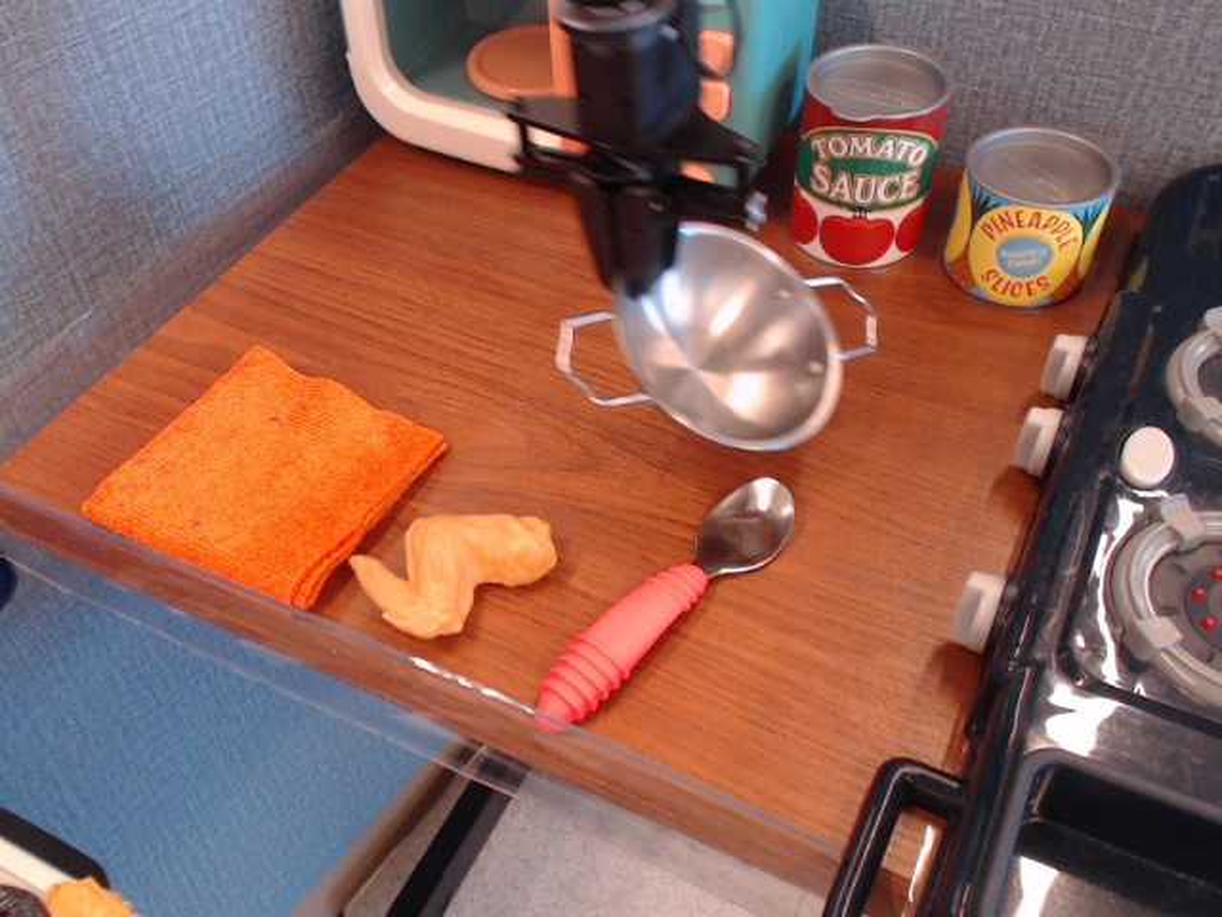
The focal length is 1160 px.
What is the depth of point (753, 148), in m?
0.389
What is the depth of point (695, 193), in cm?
40.8
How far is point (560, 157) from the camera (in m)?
0.437
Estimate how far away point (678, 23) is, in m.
0.395
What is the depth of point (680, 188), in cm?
41.0
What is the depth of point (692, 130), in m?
0.403
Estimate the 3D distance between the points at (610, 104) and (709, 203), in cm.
4.8
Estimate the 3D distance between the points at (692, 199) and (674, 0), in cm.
6.6
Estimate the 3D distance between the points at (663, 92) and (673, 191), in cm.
3.4
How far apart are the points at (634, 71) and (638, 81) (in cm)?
0.4
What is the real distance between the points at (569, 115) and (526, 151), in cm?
2.8
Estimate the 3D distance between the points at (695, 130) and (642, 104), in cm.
2.3
